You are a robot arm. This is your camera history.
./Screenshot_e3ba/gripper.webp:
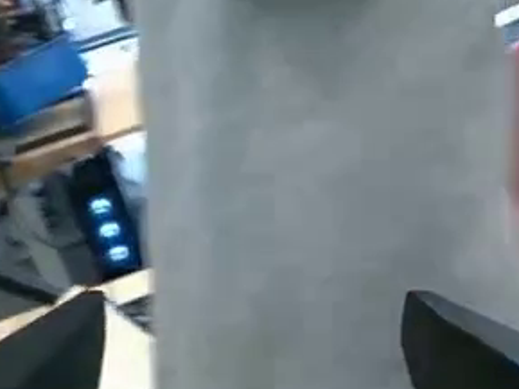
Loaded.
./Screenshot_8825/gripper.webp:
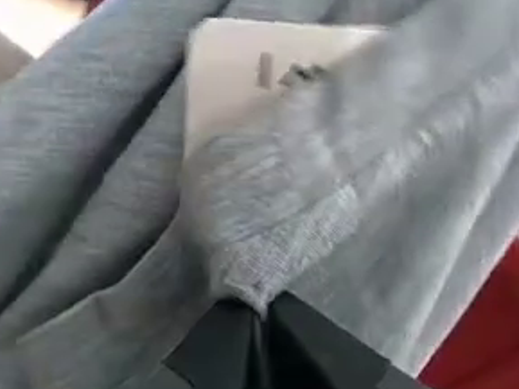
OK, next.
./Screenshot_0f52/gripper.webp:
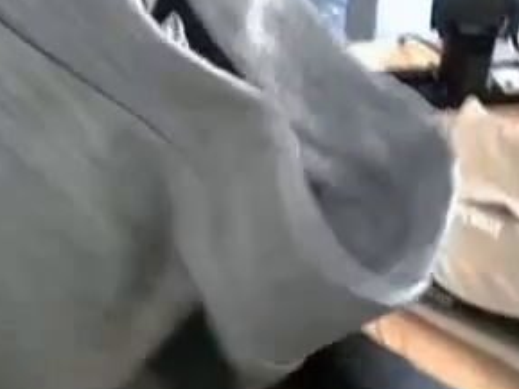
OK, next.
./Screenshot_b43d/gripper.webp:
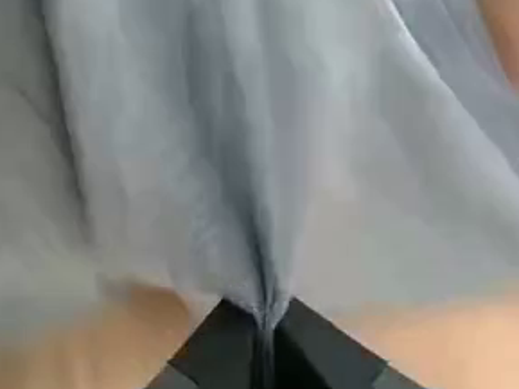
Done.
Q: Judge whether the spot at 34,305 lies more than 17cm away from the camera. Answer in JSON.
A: {"answer": true}
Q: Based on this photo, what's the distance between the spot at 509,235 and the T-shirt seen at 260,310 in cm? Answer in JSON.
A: {"answer_cm": 16.4}
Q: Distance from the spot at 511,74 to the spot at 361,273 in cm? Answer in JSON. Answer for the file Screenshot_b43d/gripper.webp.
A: {"answer_cm": 13.1}
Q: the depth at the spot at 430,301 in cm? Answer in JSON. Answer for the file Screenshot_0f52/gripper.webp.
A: {"answer_cm": 47.7}
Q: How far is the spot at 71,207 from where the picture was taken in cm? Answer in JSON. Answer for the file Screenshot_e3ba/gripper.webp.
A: {"answer_cm": 264.1}
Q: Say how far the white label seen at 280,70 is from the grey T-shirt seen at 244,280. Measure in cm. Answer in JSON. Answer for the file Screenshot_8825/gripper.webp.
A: {"answer_cm": 4.8}
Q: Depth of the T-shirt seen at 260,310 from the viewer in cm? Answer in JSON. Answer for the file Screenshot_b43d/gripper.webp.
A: {"answer_cm": 9.6}
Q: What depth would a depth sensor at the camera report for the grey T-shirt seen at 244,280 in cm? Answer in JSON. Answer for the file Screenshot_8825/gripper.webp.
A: {"answer_cm": 10.0}
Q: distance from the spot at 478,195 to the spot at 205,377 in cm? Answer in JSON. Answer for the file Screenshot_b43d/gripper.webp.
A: {"answer_cm": 18.2}
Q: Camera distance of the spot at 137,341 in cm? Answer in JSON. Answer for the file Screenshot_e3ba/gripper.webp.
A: {"answer_cm": 60.8}
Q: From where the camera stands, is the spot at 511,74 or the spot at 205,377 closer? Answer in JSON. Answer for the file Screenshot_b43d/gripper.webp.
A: {"answer": "spot at 205,377"}
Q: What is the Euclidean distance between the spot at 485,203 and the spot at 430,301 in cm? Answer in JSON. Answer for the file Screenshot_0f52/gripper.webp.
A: {"answer_cm": 11.0}
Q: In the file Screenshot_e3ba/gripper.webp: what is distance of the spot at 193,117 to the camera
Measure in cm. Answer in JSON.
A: {"answer_cm": 14.7}
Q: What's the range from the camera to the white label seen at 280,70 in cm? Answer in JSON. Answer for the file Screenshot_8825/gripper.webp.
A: {"answer_cm": 12.4}
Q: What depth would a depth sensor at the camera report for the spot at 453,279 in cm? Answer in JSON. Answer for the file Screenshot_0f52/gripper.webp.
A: {"answer_cm": 46.5}
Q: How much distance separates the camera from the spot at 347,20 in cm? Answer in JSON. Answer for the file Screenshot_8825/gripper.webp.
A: {"answer_cm": 13.7}
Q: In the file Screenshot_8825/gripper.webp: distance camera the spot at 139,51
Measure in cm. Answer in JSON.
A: {"answer_cm": 13.0}
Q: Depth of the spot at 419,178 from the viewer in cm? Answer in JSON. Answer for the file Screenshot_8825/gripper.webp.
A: {"answer_cm": 12.0}
